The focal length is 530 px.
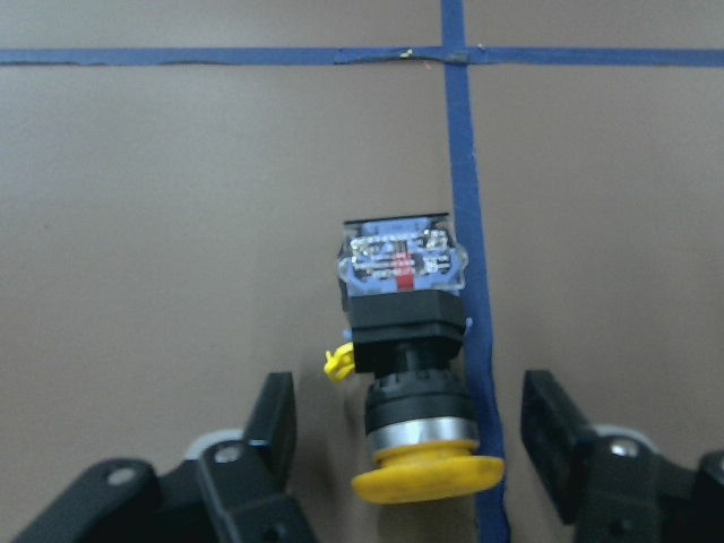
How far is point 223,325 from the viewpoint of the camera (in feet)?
0.570

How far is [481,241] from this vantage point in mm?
187

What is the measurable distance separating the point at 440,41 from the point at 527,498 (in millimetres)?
179

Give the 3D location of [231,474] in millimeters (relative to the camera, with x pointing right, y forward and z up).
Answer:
(-27, 100, -39)

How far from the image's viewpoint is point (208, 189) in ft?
0.640

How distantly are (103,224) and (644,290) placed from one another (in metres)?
0.190

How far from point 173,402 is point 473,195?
0.407 ft

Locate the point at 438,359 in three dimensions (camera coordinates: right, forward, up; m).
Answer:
(0.018, 0.144, -0.024)

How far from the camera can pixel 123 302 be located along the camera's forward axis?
177 mm

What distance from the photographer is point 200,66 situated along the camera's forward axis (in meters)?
0.220

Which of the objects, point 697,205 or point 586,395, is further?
point 697,205

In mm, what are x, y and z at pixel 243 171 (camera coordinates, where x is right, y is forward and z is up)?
(-48, 198, 37)

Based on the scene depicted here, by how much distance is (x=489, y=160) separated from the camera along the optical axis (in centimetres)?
20.1

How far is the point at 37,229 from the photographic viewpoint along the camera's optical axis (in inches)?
7.40

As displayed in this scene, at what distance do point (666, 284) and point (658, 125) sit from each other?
0.069 meters

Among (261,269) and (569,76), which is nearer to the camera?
(261,269)

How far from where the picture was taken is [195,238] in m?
0.187

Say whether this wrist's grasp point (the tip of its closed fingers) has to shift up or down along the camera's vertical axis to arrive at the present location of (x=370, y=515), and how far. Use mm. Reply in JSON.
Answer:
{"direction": "down", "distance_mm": 31}

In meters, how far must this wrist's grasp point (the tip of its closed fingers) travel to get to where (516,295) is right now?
0.052

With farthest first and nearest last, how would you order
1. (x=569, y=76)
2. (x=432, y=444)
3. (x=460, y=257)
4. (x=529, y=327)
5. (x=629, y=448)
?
(x=569, y=76)
(x=529, y=327)
(x=460, y=257)
(x=432, y=444)
(x=629, y=448)

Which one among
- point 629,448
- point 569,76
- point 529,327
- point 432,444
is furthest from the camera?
point 569,76

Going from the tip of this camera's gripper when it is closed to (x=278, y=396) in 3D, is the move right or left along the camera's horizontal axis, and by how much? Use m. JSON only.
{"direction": "left", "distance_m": 0.035}

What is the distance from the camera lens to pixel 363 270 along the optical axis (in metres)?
0.151

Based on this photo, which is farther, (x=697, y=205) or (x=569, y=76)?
(x=569, y=76)

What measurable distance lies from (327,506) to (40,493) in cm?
8.3

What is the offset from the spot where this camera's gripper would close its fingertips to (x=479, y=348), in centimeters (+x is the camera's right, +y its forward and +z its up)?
(2.3, 1.2, 1.3)

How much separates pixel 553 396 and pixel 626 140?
4.74 inches
